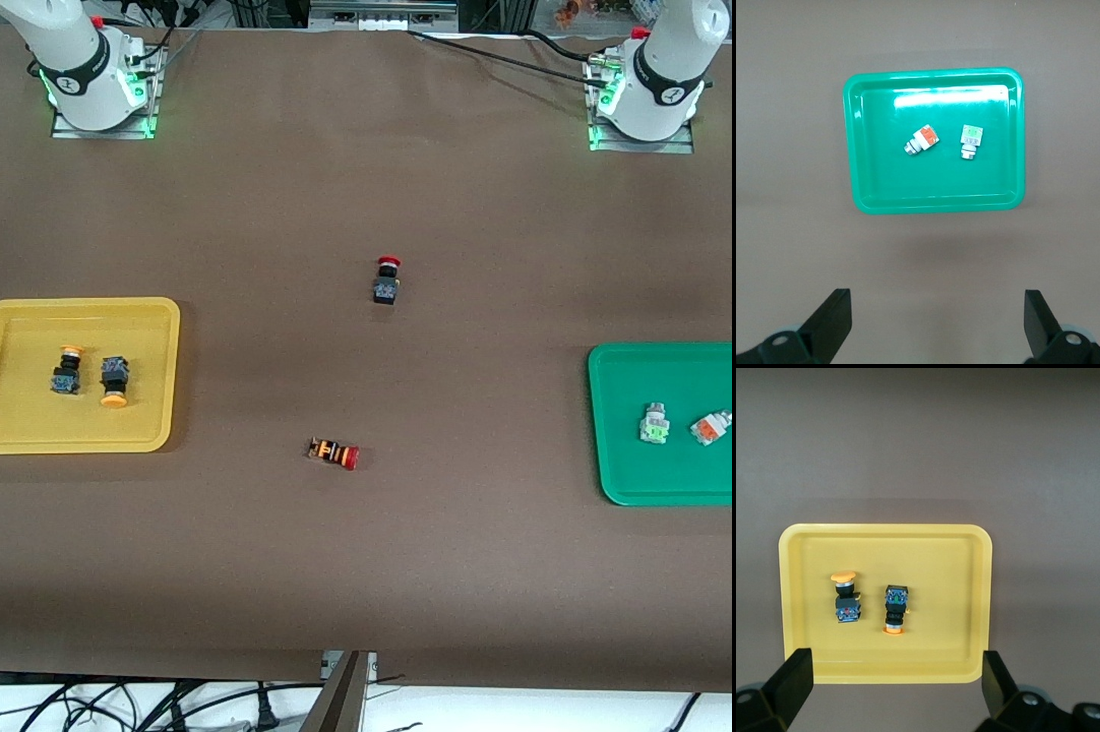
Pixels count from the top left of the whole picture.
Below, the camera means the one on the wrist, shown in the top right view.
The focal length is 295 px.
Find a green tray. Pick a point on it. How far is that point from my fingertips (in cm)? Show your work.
Where the fingertips would meet: at (939, 296), depth: about 16.4 cm
Green tray: at (940, 194), depth: about 59.0 cm
Forward = object depth - fingertip depth = 59.0 - 16.4 = 42.6 cm
Right of the fingertips: about -2.4 cm
Down from the fingertips: about -4.4 cm
Total distance = sqrt(forward^2 + right^2 + down^2) = sqrt(42.6^2 + (-2.4)^2 + (-4.4)^2) = 42.9 cm
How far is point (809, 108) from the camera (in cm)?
56.7
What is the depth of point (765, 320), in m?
0.640
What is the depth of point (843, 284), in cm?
62.3
